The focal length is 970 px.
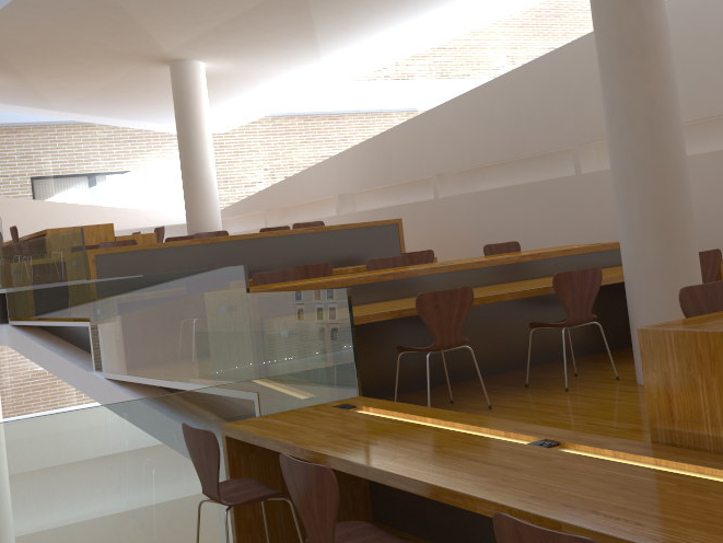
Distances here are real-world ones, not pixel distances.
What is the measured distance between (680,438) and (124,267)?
19.7ft

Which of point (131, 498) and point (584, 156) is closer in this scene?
point (131, 498)

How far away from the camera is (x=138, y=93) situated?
1358cm

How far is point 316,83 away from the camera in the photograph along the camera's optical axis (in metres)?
12.8

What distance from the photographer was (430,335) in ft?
21.2

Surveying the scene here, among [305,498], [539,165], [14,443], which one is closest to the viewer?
[305,498]

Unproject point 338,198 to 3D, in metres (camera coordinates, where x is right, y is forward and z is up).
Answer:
(-0.29, 12.38, 0.93)

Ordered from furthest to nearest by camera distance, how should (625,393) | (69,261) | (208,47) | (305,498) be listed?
(208,47) > (69,261) > (625,393) > (305,498)

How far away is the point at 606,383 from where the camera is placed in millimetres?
5872

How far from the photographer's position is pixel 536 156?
30.8ft

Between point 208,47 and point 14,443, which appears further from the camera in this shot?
point 208,47

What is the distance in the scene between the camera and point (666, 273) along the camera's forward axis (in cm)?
553

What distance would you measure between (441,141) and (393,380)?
15.0 feet

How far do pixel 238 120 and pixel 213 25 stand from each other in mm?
5026

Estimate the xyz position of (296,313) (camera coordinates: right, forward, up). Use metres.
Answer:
(-0.36, 5.37, -0.23)

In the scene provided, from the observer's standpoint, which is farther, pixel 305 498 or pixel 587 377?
pixel 587 377

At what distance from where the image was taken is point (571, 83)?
8.55 metres

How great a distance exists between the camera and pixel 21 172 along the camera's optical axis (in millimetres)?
14893

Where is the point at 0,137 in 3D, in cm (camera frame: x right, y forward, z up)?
(-559, 1475, 207)

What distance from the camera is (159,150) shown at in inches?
631

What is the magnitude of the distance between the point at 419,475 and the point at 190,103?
9.16 metres

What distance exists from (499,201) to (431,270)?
10.8ft

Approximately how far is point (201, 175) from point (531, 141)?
4.36 metres
